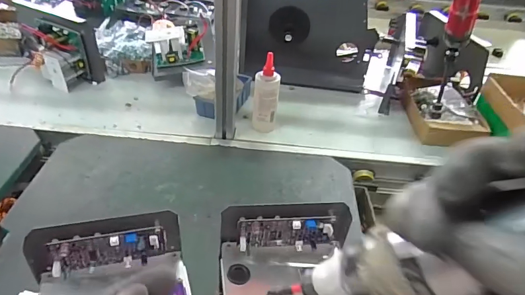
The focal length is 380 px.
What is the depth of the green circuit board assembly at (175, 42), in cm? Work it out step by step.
Edges: (145, 33), (206, 33)
Physical size: about 15.5 cm
Apparent size = 206 - 145 = 61 px
Depth = focal length * physical size / apparent size = 380 * 15.5 / 61 = 96.6 cm
